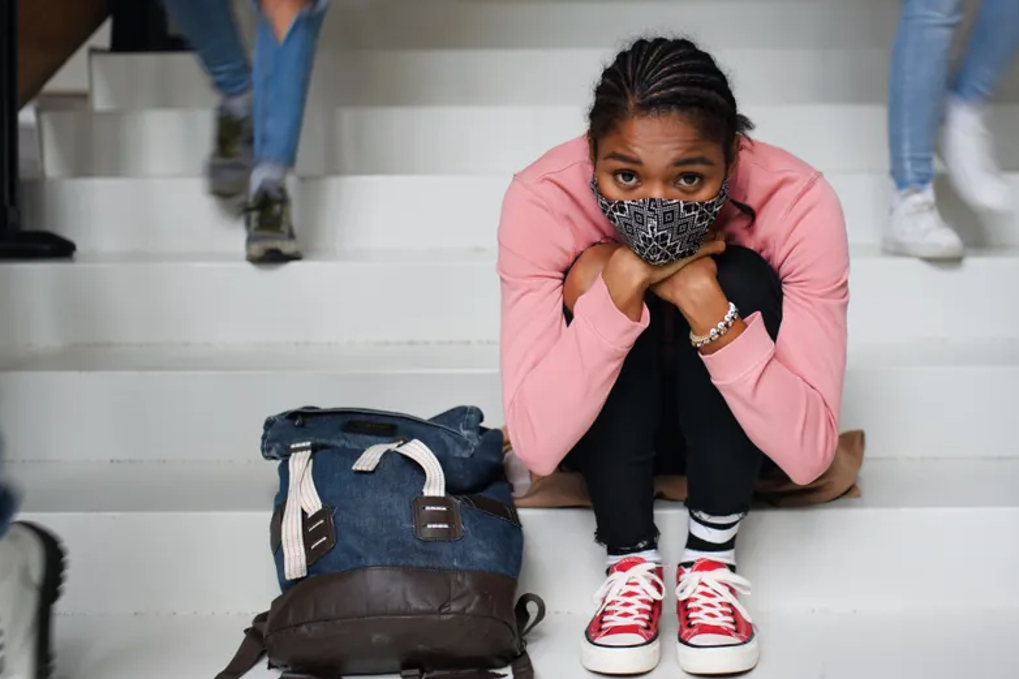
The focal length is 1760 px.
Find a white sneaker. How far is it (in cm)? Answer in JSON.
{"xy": [972, 158], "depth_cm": 277.3}
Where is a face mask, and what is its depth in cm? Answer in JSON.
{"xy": [662, 223], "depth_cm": 205.6}
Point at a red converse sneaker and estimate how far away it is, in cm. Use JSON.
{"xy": [714, 621], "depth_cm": 214.1}
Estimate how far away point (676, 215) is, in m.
2.052
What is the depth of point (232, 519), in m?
2.295
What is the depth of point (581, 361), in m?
2.097
